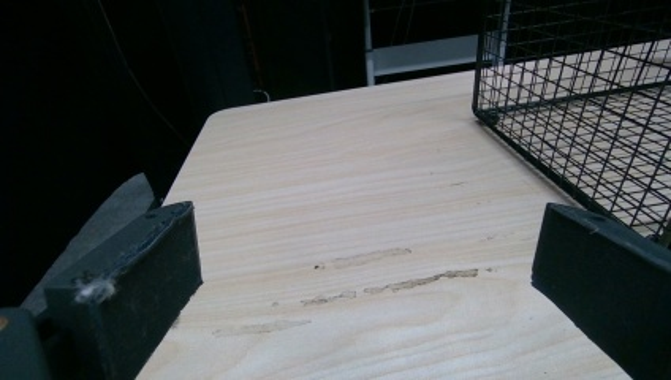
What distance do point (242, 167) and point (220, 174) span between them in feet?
0.071

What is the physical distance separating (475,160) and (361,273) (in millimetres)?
147

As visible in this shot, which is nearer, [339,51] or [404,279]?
[404,279]

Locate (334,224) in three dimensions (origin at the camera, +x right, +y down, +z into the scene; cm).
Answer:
(-0.1, 2.3, 23.7)

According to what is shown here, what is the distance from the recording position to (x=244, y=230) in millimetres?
243

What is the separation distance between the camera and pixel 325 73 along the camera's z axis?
6.551 feet

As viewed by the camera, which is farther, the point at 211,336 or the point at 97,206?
the point at 97,206

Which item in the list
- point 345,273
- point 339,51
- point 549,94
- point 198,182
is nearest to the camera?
point 345,273

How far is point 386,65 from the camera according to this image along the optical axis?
6.210 feet

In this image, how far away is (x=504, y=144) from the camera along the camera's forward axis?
294 millimetres

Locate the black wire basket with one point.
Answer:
(584, 102)

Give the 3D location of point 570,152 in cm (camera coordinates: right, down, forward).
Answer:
(16.7, -2.7, 24.3)

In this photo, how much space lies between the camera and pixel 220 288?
0.654ft

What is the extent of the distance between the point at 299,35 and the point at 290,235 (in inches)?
74.31

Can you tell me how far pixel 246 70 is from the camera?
1504mm

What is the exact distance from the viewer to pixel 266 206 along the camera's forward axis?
265 millimetres

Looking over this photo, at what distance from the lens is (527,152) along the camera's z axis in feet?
0.869

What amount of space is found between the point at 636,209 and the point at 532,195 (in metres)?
0.055
